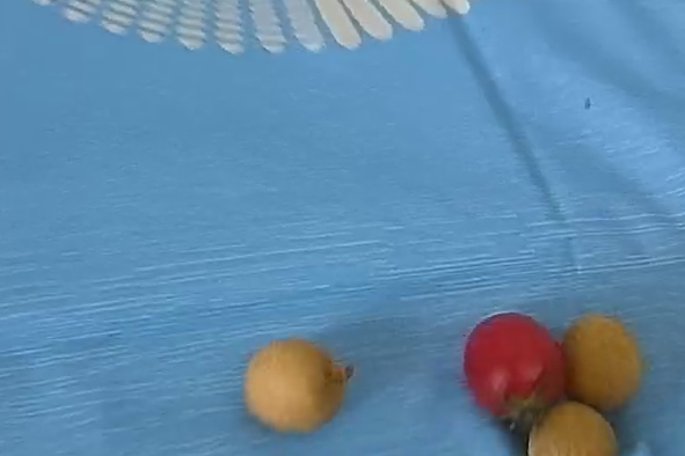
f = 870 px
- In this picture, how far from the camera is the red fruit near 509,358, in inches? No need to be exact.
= 9
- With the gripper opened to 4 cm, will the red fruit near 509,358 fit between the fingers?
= yes
